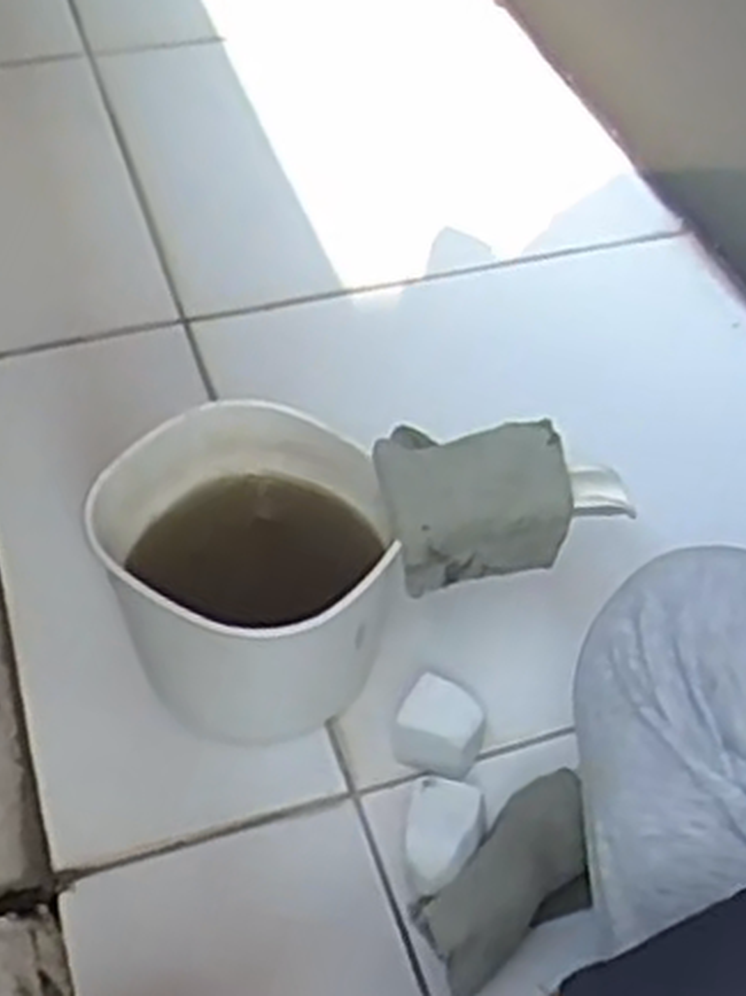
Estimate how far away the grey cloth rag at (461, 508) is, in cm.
66.8
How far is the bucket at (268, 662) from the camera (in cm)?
67.8
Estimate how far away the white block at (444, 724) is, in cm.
67.2
